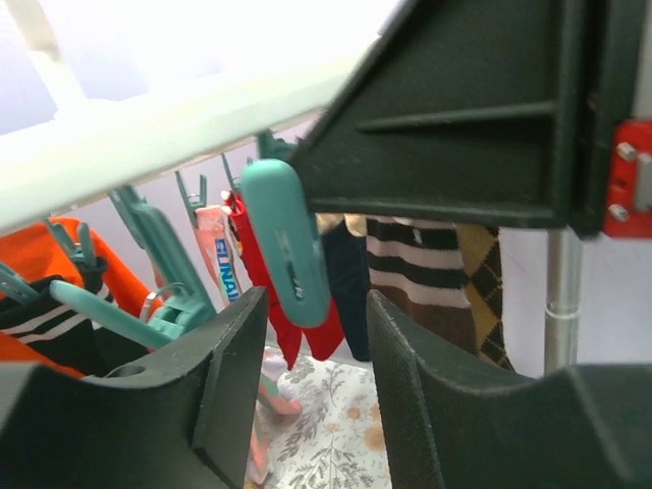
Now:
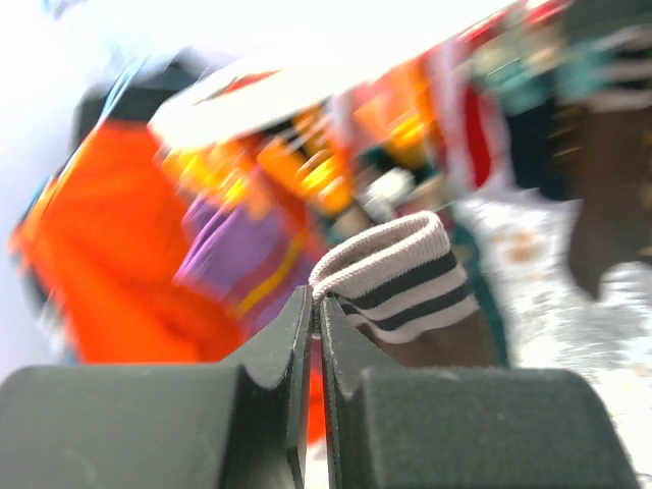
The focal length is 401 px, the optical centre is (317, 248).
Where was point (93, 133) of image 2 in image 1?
out of view
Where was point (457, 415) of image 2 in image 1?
on the gripper
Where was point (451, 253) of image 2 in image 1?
moved
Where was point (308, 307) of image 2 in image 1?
moved
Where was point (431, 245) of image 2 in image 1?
moved
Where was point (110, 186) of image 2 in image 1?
out of view
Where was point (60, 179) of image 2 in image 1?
out of view
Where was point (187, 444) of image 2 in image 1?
on the gripper
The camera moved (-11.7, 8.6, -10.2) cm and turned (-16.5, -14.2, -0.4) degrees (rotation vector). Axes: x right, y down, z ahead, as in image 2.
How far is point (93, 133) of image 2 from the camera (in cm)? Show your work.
Same point in image 1: out of view, so can't triangulate
Estimated depth ≈ 39.0 cm
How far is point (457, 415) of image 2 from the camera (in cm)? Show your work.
Same point in image 1: it moves with the camera, so can't triangulate
Estimated depth ≈ 3.1 cm
